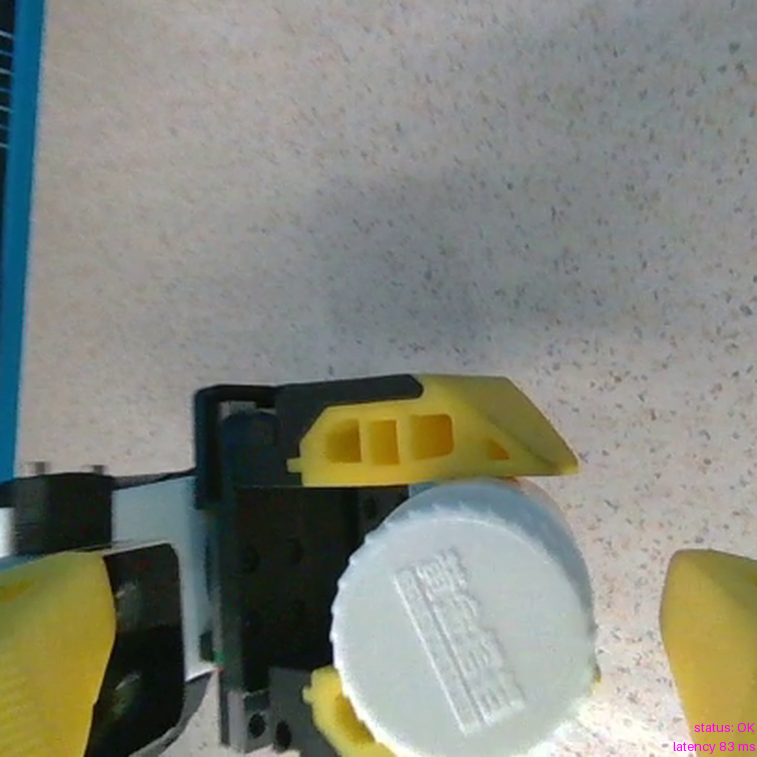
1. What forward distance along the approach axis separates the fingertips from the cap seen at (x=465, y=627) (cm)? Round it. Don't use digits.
One centimetre.
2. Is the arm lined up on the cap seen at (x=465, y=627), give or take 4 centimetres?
Yes.
